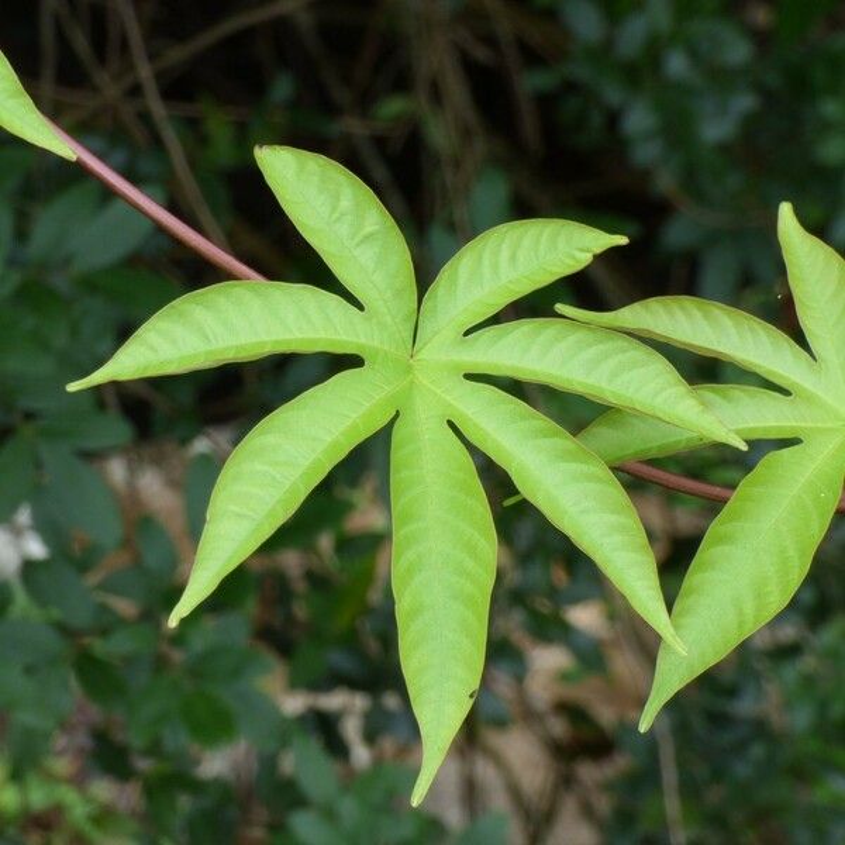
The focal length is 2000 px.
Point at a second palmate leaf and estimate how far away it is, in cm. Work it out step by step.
Position in the image: (424, 417)
Edges: (261, 164), (678, 642)
Apparent span = √((678 - 261)² + (642 - 164)²) = 634 px
Actual span ≈ 14.2 cm
Depth = focal length × actual span / apparent span = 2000 × 14.2 / 634 = 44.8 cm
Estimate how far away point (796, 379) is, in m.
0.49
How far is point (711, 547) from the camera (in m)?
0.45
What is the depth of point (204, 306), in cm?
44.1
